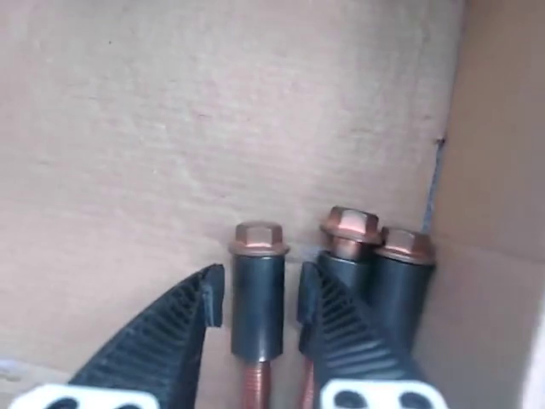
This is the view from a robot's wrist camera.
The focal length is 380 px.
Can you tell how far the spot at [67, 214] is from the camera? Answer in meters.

Around 0.153 m

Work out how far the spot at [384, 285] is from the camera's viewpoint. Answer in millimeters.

Around 131 mm

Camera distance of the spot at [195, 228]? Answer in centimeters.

Around 15.0 cm

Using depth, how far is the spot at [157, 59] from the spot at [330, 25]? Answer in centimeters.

Around 6.7 cm

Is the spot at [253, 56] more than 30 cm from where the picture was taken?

No

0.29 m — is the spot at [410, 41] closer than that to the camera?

Yes

